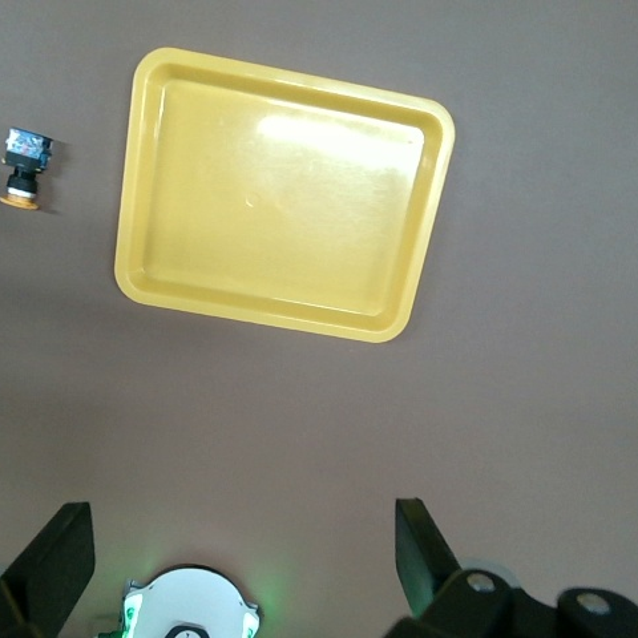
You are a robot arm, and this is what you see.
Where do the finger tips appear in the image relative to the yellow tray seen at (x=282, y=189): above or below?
In the image, the finger tips are below the yellow tray seen at (x=282, y=189).
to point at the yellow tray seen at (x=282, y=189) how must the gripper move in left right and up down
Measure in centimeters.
1.9 cm to the right and 15.6 cm up to line up with the yellow tray.
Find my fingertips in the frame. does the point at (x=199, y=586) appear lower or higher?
The point at (x=199, y=586) is lower in the frame.
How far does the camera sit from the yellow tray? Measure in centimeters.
Close to 56.4 cm.
